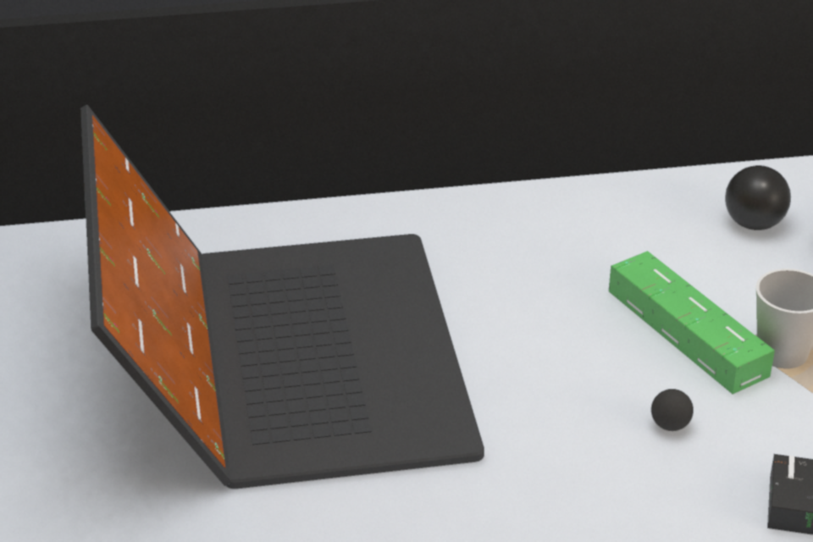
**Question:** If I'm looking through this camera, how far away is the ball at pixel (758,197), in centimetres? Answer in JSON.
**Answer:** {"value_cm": 189}

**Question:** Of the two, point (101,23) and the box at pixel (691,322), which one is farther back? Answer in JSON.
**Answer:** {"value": "point (101,23)"}

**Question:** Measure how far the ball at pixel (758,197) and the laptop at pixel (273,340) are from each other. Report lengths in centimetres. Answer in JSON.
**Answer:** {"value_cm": 54}

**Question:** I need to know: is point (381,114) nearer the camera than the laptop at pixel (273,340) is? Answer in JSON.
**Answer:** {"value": false}

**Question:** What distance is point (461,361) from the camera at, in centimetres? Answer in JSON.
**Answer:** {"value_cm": 176}

